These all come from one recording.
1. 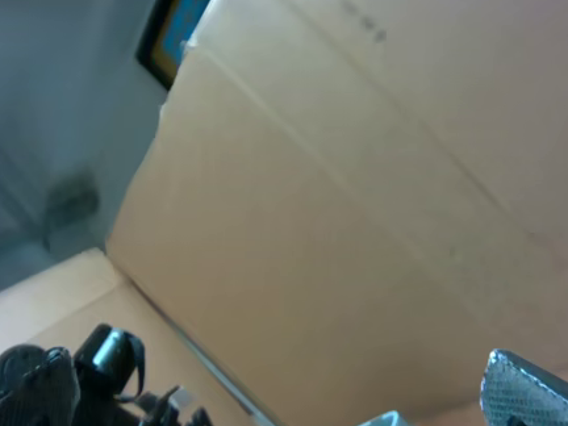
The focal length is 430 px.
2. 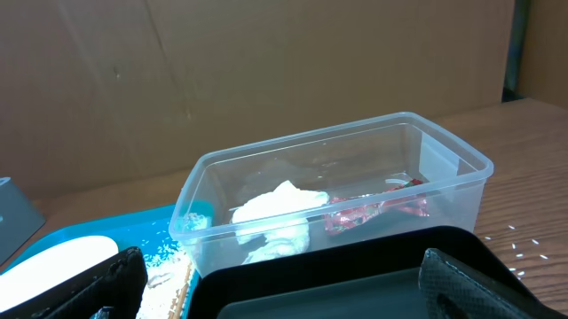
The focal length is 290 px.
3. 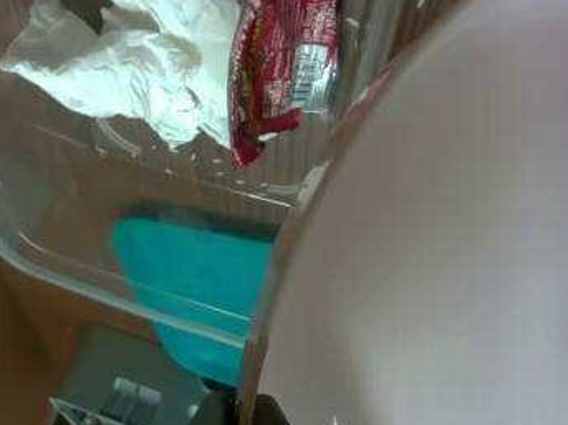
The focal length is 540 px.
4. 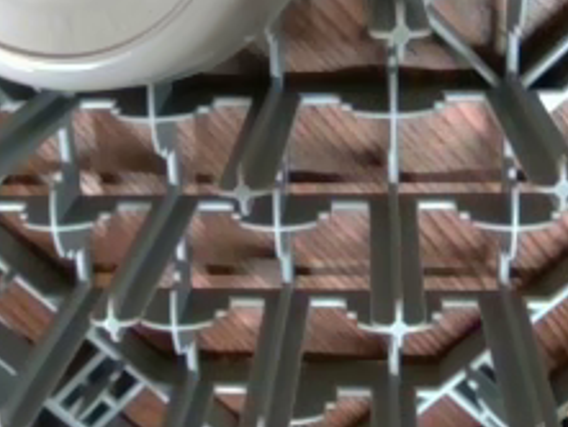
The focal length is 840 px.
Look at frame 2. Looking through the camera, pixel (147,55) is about 21.1 inches away.
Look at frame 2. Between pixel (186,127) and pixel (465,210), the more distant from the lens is pixel (186,127).
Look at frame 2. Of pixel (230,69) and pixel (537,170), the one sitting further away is pixel (230,69).
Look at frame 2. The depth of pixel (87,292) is 2.7 inches.
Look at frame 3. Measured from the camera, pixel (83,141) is 14.0 inches away.
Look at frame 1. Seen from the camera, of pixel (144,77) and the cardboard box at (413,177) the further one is pixel (144,77).
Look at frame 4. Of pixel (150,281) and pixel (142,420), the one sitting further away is pixel (142,420).
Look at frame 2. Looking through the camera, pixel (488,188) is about 15.0 inches away.
